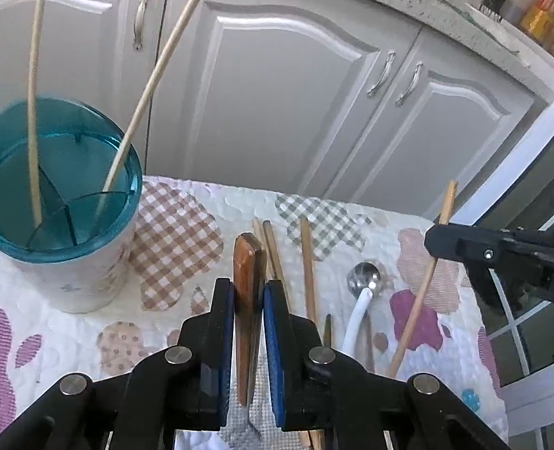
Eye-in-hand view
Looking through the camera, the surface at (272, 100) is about 24.3 in away.
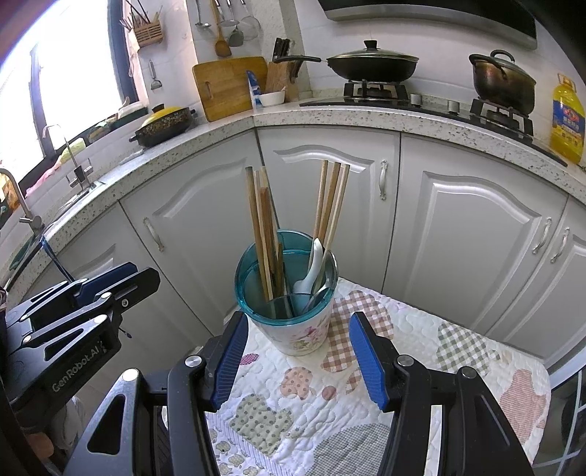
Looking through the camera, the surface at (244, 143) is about 24.5 in away.
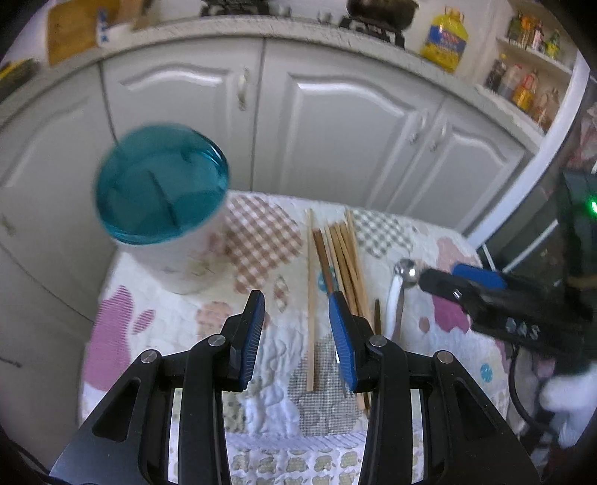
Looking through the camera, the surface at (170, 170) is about 7.8 in away.
